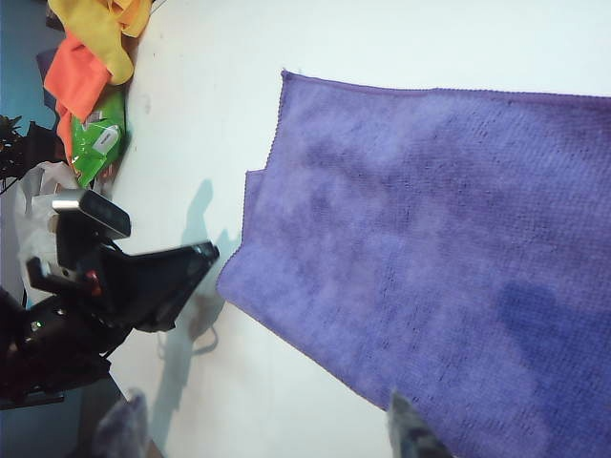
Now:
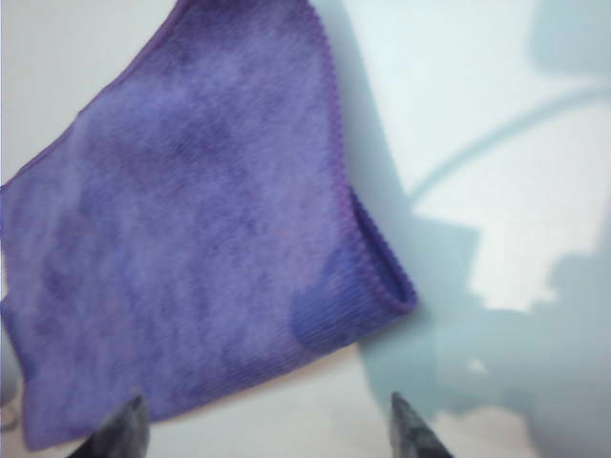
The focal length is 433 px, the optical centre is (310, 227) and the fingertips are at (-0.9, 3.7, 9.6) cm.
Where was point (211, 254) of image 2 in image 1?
[499, 328]
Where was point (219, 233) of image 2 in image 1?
[524, 321]
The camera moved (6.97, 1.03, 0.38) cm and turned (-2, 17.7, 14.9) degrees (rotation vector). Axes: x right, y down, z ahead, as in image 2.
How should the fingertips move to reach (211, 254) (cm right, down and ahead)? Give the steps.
In image 1: (499, 328)
Lens distortion: small
Corrected for the turn = (499, 328) rotated by (2, -17.7, -14.9) degrees = (371, 274)
Shift in x = 371 - 211 = 160 px
Pixels from centre = 371 - 310 = 61 px
Depth = (focal length × move right - pixels from centre × move ahead) / shift = (433 × 6.97 - 61 × 0.38) / 160 = (3018.01 - 23.18) / 160 = 2994.83 / 160 = 18.7 cm
Right of the camera = (x - centre x) × depth / focal length = (211 - 310) × 18.7 / 433 = -4.3 cm
Down from the camera = (y - centre y) × depth / focal length = (254 - 227) × 18.7 / 433 = 1.2 cm
From the fingertips = (right, down, depth) - fingertips = (-4.3, 1.2, 18.7) - (-0.9, 3.7, 9.6) = (-3.4, -2.5, 9.1) cm
Between the fingers? no
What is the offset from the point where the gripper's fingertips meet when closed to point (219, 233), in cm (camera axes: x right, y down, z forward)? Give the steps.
In image 1: (524, 321)
Lens distortion: small
Corrected for the turn = (524, 321) rotated by (2, -17.7, -14.9) degrees = (389, 261)
Shift in x = 389 - 219 = 170 px
Pixels from centre = 389 - 310 = 79 px
Depth = (focal length × move right - pixels from centre × move ahead) / shift = (433 × 6.97 - 79 × 0.38) / 170 = (3018.01 - 30.02) / 170 = 2987.99 / 170 = 17.6 cm
Right of the camera = (x - centre x) × depth / focal length = (219 - 310) × 17.6 / 433 = -3.7 cm
Down from the camera = (y - centre y) × depth / focal length = (233 - 227) × 17.6 / 433 = 0.2 cm
From the fingertips = (right, down, depth) - fingertips = (-3.7, 0.2, 17.6) - (-0.9, 3.7, 9.6) = (-2.8, -3.5, 8.0) cm
Between the fingers? no
